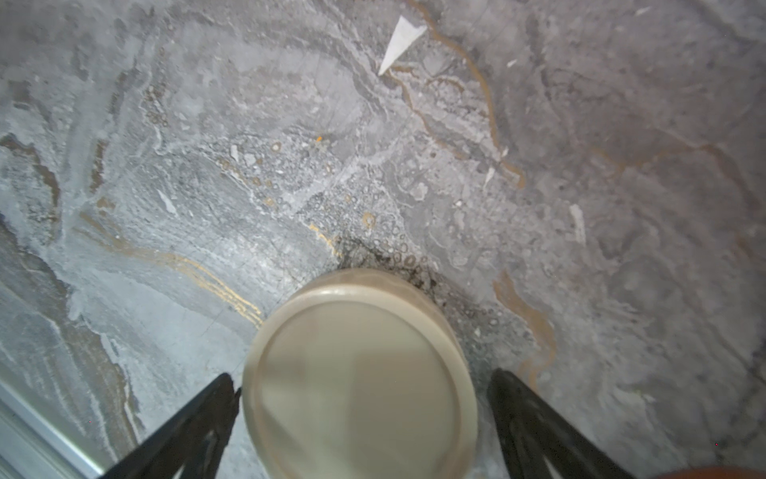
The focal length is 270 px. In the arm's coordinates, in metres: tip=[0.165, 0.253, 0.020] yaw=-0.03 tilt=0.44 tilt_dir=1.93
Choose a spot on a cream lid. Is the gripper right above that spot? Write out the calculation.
Cream lid: at (359, 381)
Going straight down, the gripper lands at: (369, 388)
Offset right in the picture ~ -0.001 m
Offset up in the picture ~ 0.010 m
Picture right, in the arm's axes = (cos(yaw), sin(yaw)) = (cos(-0.03), sin(-0.03)) = (1.000, -0.030)
Picture up, in the arm's axes = (-sin(yaw), cos(yaw)) = (0.030, 1.000)
Move = offset right * picture right + offset up * picture up = -0.001 * (1.000, -0.030) + 0.010 * (0.030, 1.000) = (-0.001, 0.010) m
Target = tip + move = (0.165, 0.253) + (-0.001, 0.010) = (0.164, 0.263) m
Distance to move = sqrt((-0.001)**2 + 0.010**2) = 0.010 m
Lined up (within 0.02 m)? 0.010 < 0.02, so yes
